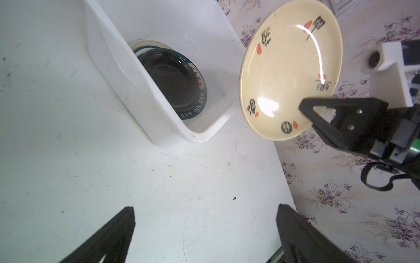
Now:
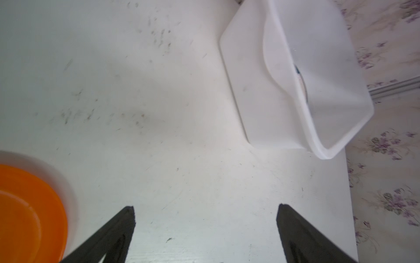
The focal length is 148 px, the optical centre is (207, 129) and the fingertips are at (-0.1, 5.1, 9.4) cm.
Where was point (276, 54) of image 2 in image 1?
[125, 60]
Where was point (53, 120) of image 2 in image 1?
out of view
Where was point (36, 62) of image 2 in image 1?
out of view
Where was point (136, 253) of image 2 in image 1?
out of view
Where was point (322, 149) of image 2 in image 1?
[192, 136]
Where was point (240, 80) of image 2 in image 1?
[120, 89]
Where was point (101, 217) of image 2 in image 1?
out of view
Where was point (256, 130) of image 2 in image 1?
[154, 132]
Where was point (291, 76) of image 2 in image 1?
[144, 79]
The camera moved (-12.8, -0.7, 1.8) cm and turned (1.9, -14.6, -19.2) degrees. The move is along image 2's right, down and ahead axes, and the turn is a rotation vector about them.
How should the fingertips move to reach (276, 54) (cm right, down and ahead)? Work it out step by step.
In image 1: (125, 60)
Lens distortion: small
With the camera's turn undone = (125, 60) rotated by (-1.9, 14.6, 19.2) degrees = (192, 56)
Parallax in x = 192 - 276 = -84 px
Pixels from centre = 192 - 207 = -15 px
Depth = (focal length * move right - pixels from centre * move ahead) / parallax = (148 * (-12.8) - (-15) * 1.8) / (-84) = (-1894.4 - (-27)) / (-84) = -1867.4 / (-84) = 22.2 cm
Right of the camera ≈ 10.4 cm
Down from the camera ≈ -10.5 cm
From the fingertips = (right, down, depth) - fingertips = (10.4, -10.5, 22.2) - (-0.1, 5.1, 9.4) = (10.5, -15.6, 12.8) cm
Would closing now pinch that exact spot? no
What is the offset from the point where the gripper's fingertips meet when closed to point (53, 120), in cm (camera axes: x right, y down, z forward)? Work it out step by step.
In image 1: out of view, so can't triangulate
Depth ≈ 17.7 cm
Right of the camera = (x - centre x) * depth / focal length = (53 - 207) * 17.7 / 148 = -18.4 cm
Down from the camera = (y - centre y) * depth / focal length = (120 - 129) * 17.7 / 148 = -1.1 cm
From the fingertips = (right, down, depth) - fingertips = (-18.4, -1.1, 17.7) - (-0.1, 5.1, 9.4) = (-18.3, -6.2, 8.3) cm
Would closing now pinch that exact spot? no
